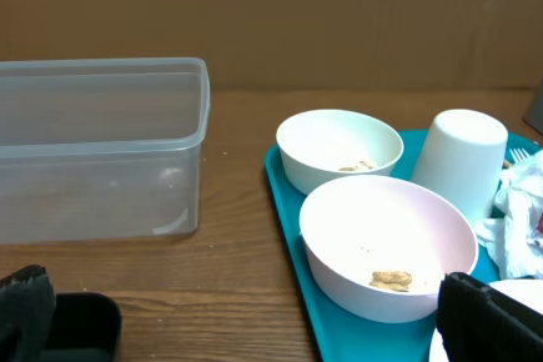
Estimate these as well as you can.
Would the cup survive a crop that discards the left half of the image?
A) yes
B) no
A
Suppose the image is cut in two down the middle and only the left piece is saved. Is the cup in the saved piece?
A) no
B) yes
A
